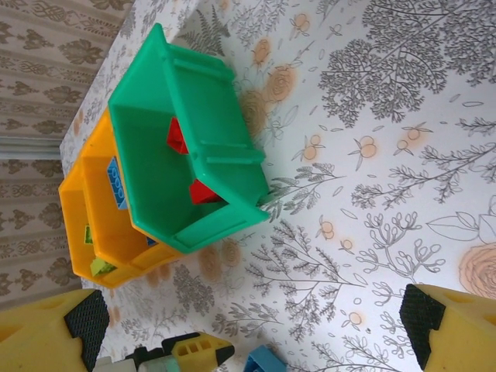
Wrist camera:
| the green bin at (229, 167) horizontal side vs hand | Left |
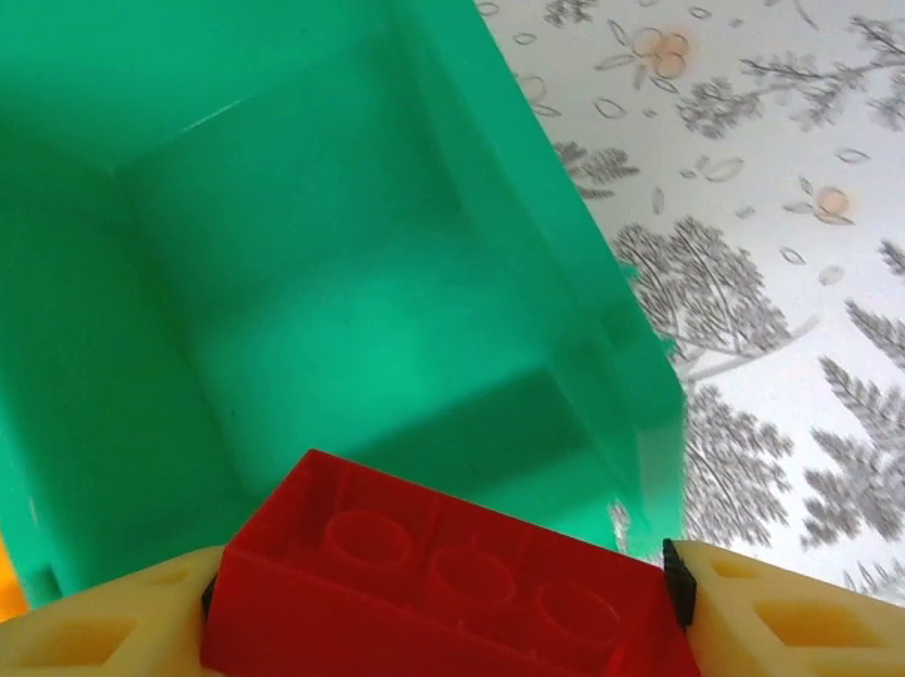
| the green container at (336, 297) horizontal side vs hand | Left |
